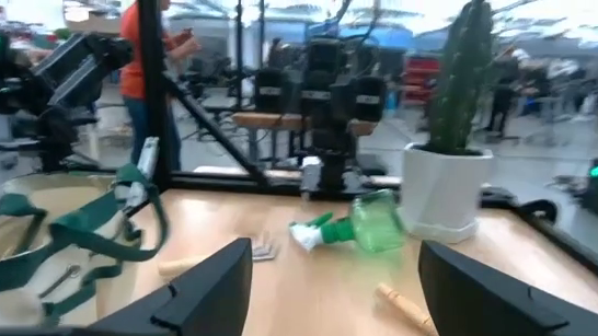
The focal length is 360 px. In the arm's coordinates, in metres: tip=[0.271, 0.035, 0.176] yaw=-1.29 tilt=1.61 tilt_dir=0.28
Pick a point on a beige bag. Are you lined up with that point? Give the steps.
Beige bag: pixel (43, 252)
Spot straight below the gripper: below the image
Error right in the image ≈ -0.168 m
Error up in the image ≈ 0.094 m
Image right, in the arm's axes = (cos(yaw), sin(yaw)) = (cos(-1.29), sin(-1.29)) = (0.277, -0.961)
Image up, in the arm's axes = (-sin(yaw), cos(yaw)) = (0.961, 0.277)
Move = error right × image right + error up × image up = -0.168 × (0.277, -0.961) + 0.094 × (0.961, 0.277) = (0.044, 0.187) m
New position = tip + move = (0.271, 0.035) + (0.044, 0.187) = (0.315, 0.222) m
Length of the move = √(0.044² + 0.187²) = 0.192 m
Lined up (within 0.02 m)? 0.192 ≥ 0.02, so no
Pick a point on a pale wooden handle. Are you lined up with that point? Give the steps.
Pale wooden handle: pixel (411, 311)
Spot straight below the gripper: below the image
Error right in the image ≈ 0.106 m
Error up in the image ≈ 0.222 m
Image right, in the arm's axes = (cos(yaw), sin(yaw)) = (cos(-1.29), sin(-1.29)) = (0.277, -0.961)
Image up, in the arm's axes = (-sin(yaw), cos(yaw)) = (0.961, 0.277)
Move = error right × image right + error up × image up = 0.106 × (0.277, -0.961) + 0.222 × (0.961, 0.277) = (0.243, -0.040) m
New position = tip + move = (0.271, 0.035) + (0.243, -0.040) = (0.514, -0.005) m
Length of the move = √(0.243² + (-0.040)²) = 0.246 m
Lined up (within 0.02 m)? 0.246 ≥ 0.02, so no
